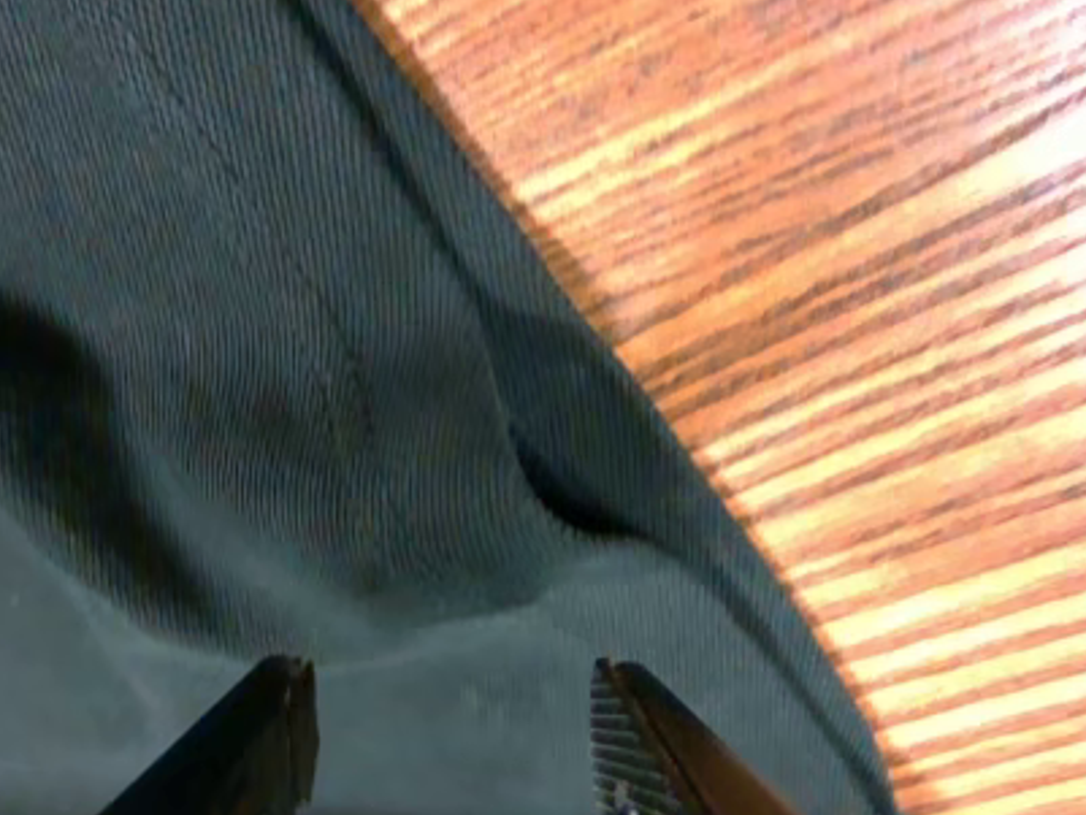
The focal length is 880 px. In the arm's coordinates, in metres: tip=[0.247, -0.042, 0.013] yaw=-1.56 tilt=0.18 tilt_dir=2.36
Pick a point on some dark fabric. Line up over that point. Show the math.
Dark fabric: at (115, 393)
Where the gripper would land: (471, 573)
Gap right in the image ≈ -0.046 m
Gap up in the image ≈ 0.019 m
Image right, in the arm's axes = (cos(yaw), sin(yaw)) = (cos(-1.56), sin(-1.56)) = (0.011, -1.000)
Image up, in the arm's axes = (-sin(yaw), cos(yaw)) = (1.000, 0.011)
Move = gap right × image right + gap up × image up = -0.046 × (0.011, -1.000) + 0.019 × (1.000, 0.011) = (0.018, 0.046) m
Goal = tip + move = (0.247, -0.042) + (0.018, 0.046) = (0.265, 0.004) m
Length of the move = √(0.018² + 0.046²) = 0.049 m
Lined up before moving (within 0.02 m)? 0.049 ≥ 0.02, so no
